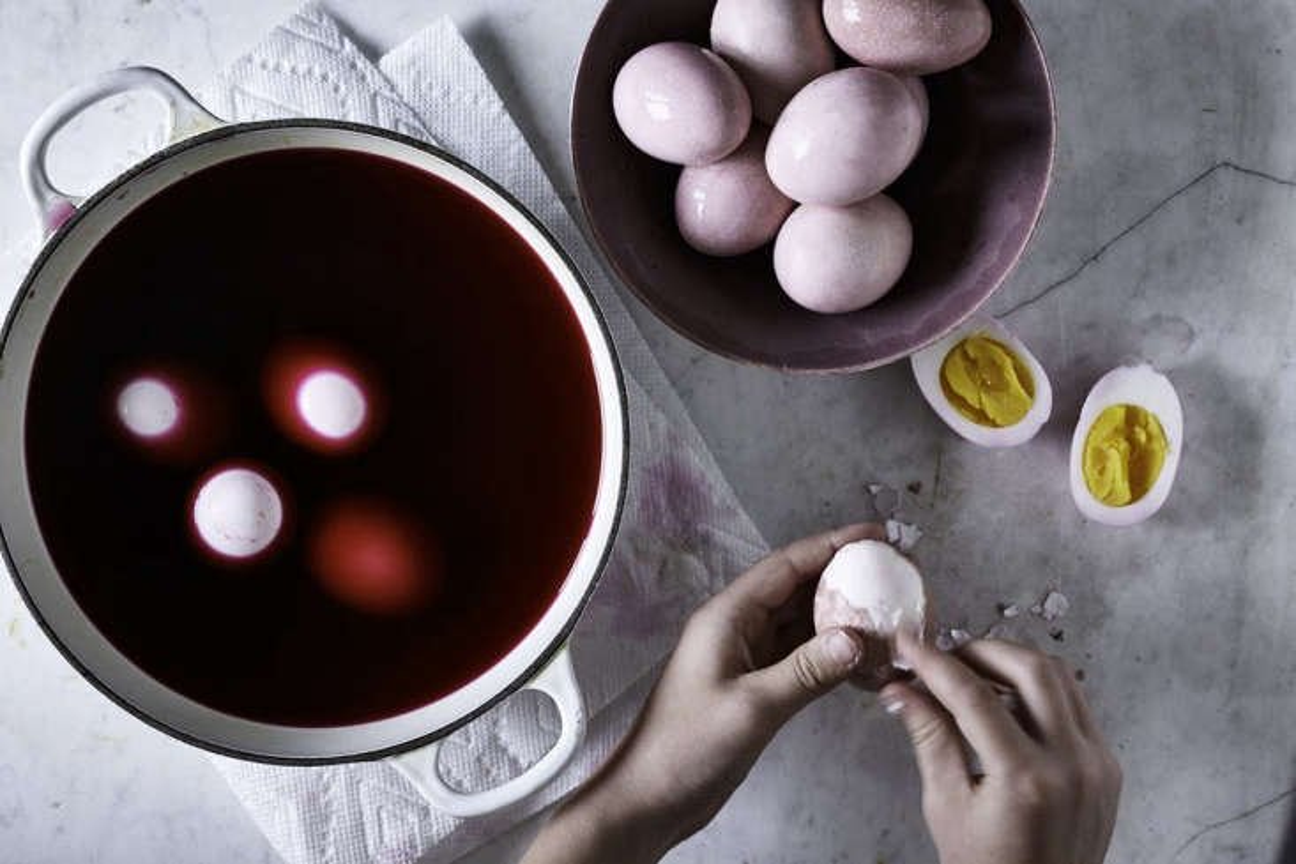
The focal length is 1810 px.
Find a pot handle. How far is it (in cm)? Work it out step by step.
Pixel: (78, 103)
Opposite edges: (23, 179), (177, 83)
Apparent size = sqrt((177 - 23)**2 + (179 - 83)**2) = 181 px
Physical size ~ 6.0 cm
Distance = focal length * physical size / apparent size = 1810 * 6.0 / 181 = 60.0 cm
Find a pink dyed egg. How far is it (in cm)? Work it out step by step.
Pixel: (846, 136)
Opposite edges: (771, 179), (916, 96)
Apparent size = sqrt((916 - 771)**2 + (179 - 96)**2) = 167 px
Physical size ~ 5.6 cm
Distance = focal length * physical size / apparent size = 1810 * 5.6 / 167 = 60.7 cm
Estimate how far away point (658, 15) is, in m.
0.637
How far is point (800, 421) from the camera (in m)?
0.700
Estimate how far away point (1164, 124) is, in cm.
71.1
